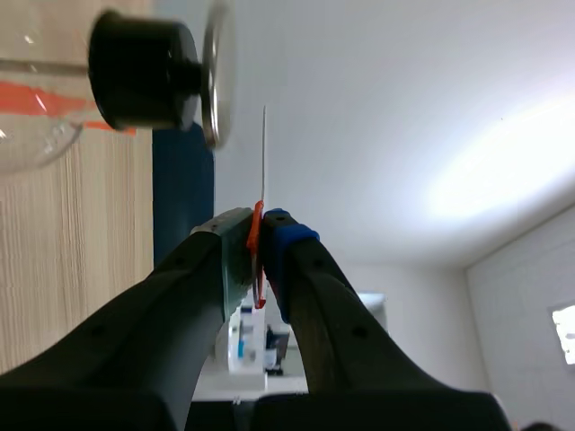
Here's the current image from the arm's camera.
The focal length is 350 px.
**How far back from the lens is the spot at pixel x=432, y=73?**
approx. 1.140 m

**I want to know how far the spot at pixel x=278, y=57 is from the camera.**
approx. 1.081 m

**What is the distance between the spot at pixel x=150, y=119 and the spot at pixel x=278, y=57, measured point to point?**
approx. 1.065 m

**Distance of the spot at pixel x=533, y=376 from the lens?**
approx. 2.083 m

**Which sits closer to the camera, the spot at pixel x=444, y=92 or the spot at pixel x=307, y=41, in this frame?**
the spot at pixel x=307, y=41

